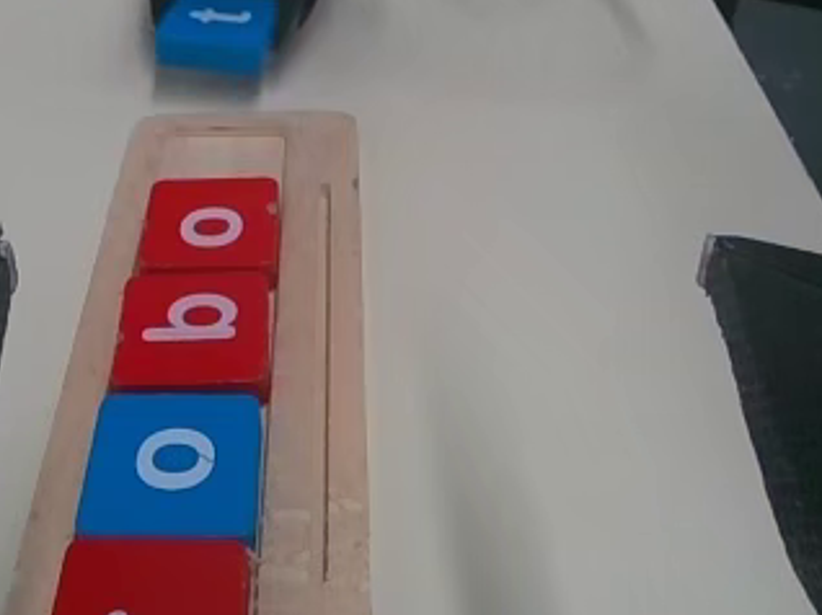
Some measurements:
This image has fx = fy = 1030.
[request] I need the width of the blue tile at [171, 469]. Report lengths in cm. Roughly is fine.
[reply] Looks like 3 cm.
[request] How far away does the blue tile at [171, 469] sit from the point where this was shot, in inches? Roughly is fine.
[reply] 7 in or so.
